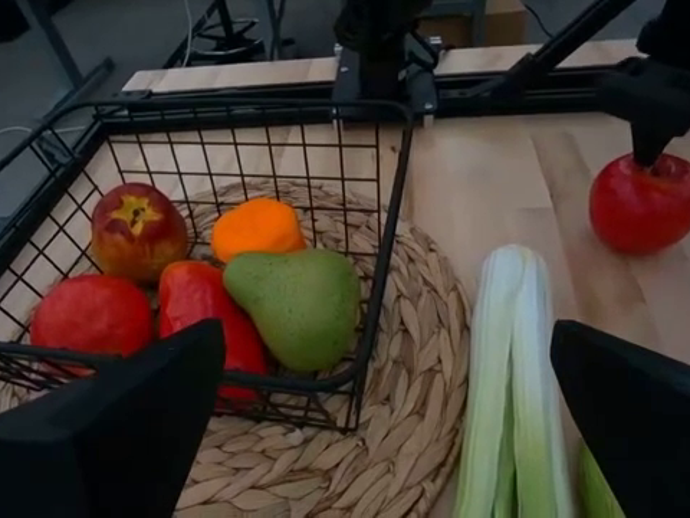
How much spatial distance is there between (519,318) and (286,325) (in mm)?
151

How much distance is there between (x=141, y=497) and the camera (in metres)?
0.072

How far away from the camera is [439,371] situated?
12.63 inches

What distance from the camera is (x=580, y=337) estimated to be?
0.096m

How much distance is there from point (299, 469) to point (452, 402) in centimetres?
10.6

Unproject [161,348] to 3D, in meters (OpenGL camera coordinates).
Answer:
(-0.034, -0.017, -0.087)

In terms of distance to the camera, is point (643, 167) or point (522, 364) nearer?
point (522, 364)

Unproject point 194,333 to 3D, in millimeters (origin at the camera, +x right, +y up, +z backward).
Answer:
(-31, -15, -95)

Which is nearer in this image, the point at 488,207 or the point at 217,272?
the point at 217,272

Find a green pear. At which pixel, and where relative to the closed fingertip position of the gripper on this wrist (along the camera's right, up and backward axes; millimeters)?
(302, 301), offset (-38, -6, -176)

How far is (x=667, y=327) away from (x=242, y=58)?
2462 millimetres

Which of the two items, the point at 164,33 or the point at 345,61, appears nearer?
the point at 345,61

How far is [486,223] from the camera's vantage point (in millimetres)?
425

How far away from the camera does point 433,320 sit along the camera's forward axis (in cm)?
34.8

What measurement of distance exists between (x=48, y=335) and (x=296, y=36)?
9.005ft

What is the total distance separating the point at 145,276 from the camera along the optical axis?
0.357 metres

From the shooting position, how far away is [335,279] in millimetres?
295

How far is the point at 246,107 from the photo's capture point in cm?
60.4
